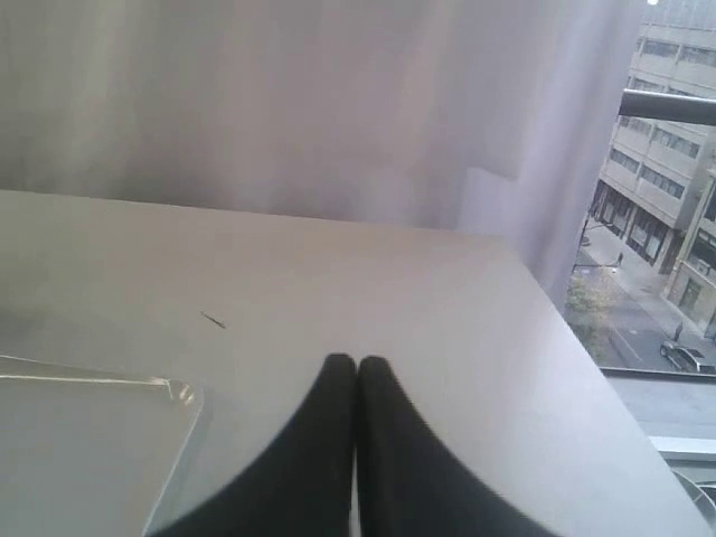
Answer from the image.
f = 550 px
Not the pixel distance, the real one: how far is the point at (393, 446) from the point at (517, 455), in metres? 0.336 m
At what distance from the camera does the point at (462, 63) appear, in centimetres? 69.3 cm
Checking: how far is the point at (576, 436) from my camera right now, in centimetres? 40.2 cm
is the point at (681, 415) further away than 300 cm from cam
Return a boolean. false
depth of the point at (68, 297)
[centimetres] 50.7 cm
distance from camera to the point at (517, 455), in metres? 0.378 m
